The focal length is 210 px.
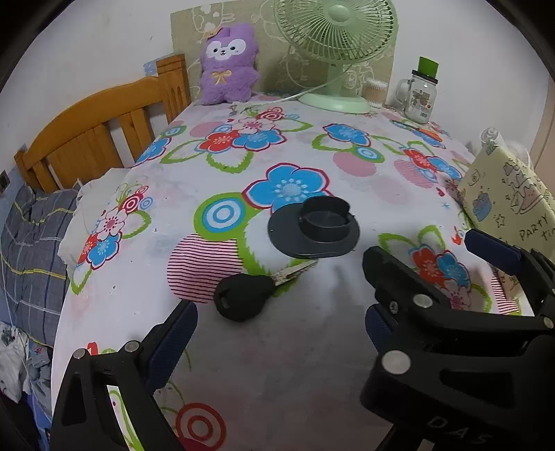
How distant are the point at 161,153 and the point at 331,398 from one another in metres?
0.334

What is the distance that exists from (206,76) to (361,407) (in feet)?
1.864

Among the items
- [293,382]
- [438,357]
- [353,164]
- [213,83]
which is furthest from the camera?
[213,83]

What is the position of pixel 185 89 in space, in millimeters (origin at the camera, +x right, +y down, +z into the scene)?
(-240, -391, 403)

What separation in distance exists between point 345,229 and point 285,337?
86mm

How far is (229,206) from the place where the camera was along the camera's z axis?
0.182 m

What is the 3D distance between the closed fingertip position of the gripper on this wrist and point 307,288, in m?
0.020

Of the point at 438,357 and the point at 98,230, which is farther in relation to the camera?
the point at 98,230

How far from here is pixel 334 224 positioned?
0.519ft

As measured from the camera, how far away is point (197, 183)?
0.670ft

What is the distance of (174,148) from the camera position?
0.848 ft

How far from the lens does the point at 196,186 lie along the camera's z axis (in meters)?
0.201

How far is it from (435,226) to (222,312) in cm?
20.7

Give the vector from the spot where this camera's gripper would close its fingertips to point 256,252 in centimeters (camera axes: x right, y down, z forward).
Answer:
(-1.6, -2.7, 2.2)

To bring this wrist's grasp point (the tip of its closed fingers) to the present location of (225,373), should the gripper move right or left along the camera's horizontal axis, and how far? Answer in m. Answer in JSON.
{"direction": "left", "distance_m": 0.031}

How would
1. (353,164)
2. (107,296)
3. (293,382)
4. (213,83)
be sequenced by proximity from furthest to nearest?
(213,83), (353,164), (107,296), (293,382)

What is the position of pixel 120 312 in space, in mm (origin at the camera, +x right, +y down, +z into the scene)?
(-116, 51, 117)

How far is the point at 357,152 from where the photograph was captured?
251mm

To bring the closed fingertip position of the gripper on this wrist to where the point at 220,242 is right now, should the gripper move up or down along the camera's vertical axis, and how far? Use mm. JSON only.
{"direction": "up", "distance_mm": 34}

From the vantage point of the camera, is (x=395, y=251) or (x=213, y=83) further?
(x=213, y=83)

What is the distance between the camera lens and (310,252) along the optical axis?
0.150 meters

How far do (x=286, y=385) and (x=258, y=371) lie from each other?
17 mm

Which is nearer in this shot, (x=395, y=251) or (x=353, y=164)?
(x=395, y=251)

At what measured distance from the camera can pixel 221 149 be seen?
249 mm

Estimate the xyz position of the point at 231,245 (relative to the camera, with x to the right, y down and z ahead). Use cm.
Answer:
(-3.6, 0.2, 15.7)

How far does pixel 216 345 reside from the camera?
0.366 feet

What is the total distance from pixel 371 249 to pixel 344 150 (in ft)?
0.663
